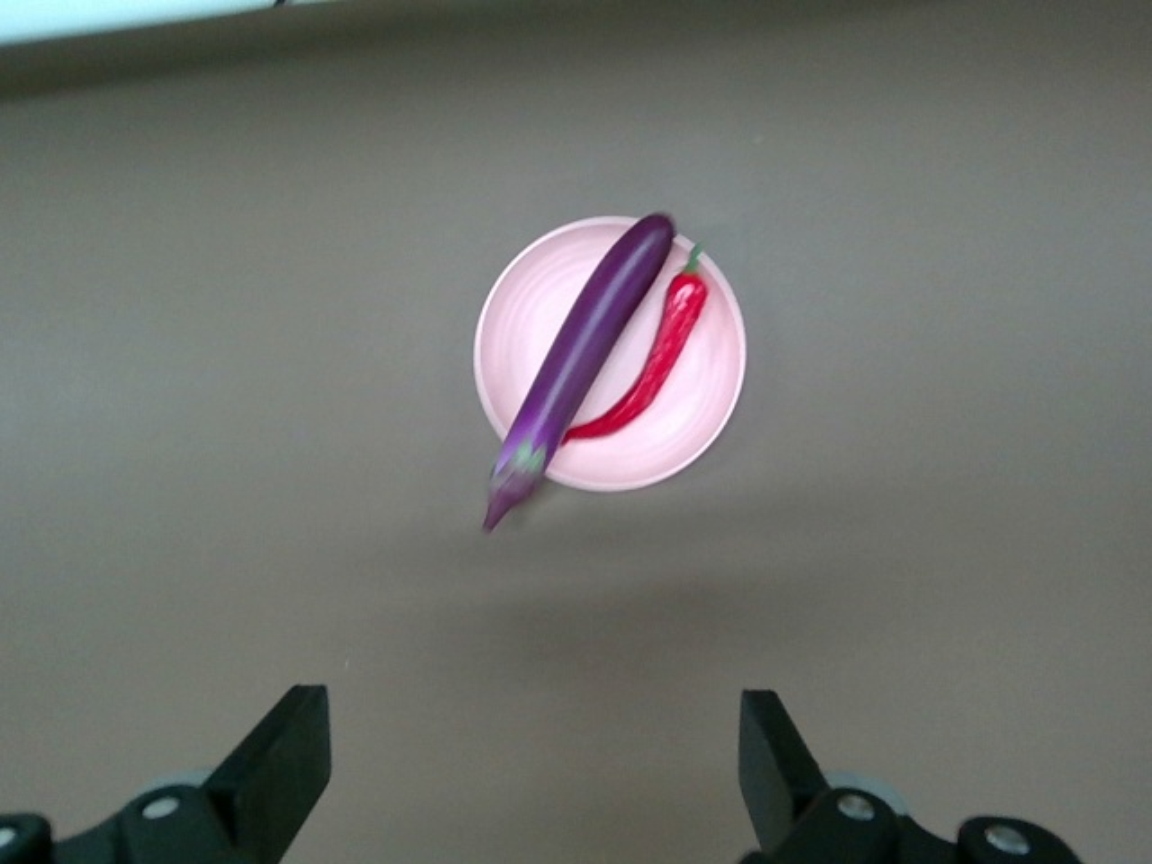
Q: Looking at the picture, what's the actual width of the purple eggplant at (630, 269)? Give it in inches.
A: My estimate is 1.4 inches.
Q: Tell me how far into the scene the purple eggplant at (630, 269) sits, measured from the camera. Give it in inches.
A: 18.7 inches from the camera.
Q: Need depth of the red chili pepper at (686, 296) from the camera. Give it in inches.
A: Looks like 19.4 inches.
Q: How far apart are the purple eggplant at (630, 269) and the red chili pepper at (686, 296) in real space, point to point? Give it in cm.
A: Approximately 4.6 centimetres.
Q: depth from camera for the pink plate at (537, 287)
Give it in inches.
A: Roughly 20.6 inches from the viewpoint.
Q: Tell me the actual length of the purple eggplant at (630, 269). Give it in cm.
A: 24.3 centimetres end to end.
